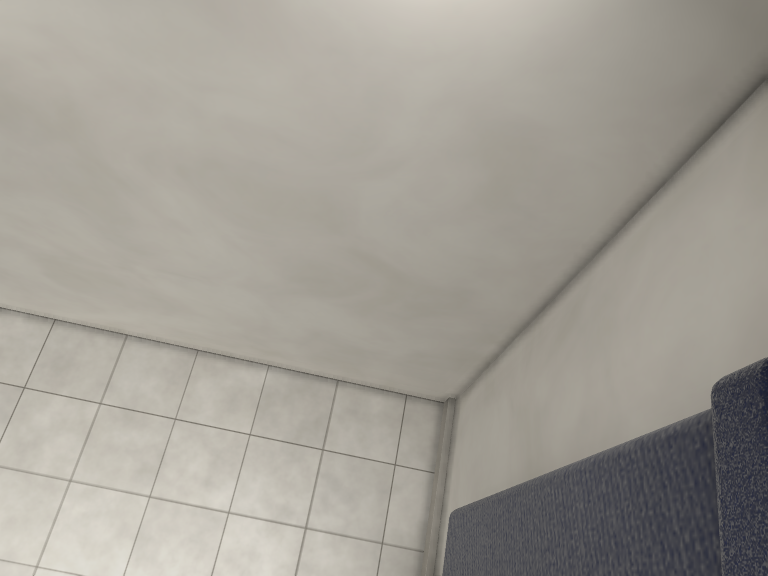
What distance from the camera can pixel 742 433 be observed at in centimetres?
60.3

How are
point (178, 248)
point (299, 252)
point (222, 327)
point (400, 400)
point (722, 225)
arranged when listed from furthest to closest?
point (400, 400)
point (222, 327)
point (178, 248)
point (299, 252)
point (722, 225)

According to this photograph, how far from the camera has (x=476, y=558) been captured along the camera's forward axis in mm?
1405

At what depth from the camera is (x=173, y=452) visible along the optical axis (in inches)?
94.60

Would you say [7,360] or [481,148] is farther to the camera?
[7,360]

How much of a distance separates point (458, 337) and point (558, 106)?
1061 mm

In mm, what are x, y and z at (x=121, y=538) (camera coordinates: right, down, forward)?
(-961, 917, 2252)

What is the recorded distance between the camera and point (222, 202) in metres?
1.50

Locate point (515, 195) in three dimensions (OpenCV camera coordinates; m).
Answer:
(0.272, -0.191, 1.274)

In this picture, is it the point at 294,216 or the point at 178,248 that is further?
the point at 178,248

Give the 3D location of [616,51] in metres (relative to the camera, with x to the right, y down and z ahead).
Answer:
(0.348, -0.354, 0.920)

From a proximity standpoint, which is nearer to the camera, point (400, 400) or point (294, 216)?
point (294, 216)

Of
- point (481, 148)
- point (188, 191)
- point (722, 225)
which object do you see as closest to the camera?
point (722, 225)

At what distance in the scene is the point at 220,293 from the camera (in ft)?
6.59

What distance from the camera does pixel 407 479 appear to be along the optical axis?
2488 millimetres

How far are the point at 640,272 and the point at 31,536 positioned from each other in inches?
88.20

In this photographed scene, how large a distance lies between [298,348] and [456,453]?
28.62 inches

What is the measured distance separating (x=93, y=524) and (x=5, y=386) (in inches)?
25.91

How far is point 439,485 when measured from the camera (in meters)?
2.41

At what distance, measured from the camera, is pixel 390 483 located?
2472 millimetres

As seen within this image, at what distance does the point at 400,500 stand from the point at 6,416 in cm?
156.2

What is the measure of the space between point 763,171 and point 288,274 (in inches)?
48.69

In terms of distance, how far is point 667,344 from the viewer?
1025 millimetres
